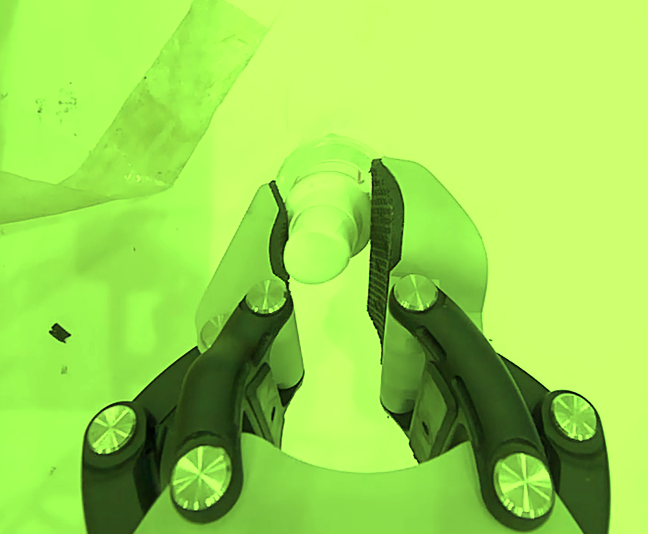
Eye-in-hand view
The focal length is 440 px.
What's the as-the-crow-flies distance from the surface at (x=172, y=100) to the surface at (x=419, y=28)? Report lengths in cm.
distance from the surface at (x=172, y=100) to the surface at (x=419, y=28) is roughly 14.2 cm
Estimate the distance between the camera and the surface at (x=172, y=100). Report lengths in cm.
The surface at (x=172, y=100) appears at a camera distance of 23.8 cm.
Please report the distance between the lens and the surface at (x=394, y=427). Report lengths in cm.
Measured from the camera, the surface at (x=394, y=427) is 23.0 cm away.
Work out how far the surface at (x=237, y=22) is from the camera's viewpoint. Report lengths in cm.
The surface at (x=237, y=22) has a depth from the camera of 23.5 cm.
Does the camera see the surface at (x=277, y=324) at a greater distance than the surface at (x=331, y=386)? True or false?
false
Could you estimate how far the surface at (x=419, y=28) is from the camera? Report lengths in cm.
In camera coordinates, the surface at (x=419, y=28) has a depth of 22.7 cm.
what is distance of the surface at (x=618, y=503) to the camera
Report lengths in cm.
The surface at (x=618, y=503) is at a depth of 22.2 cm.
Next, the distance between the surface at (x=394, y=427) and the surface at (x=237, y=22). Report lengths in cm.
The surface at (x=237, y=22) lies at a distance from the surface at (x=394, y=427) of about 23.0 cm.
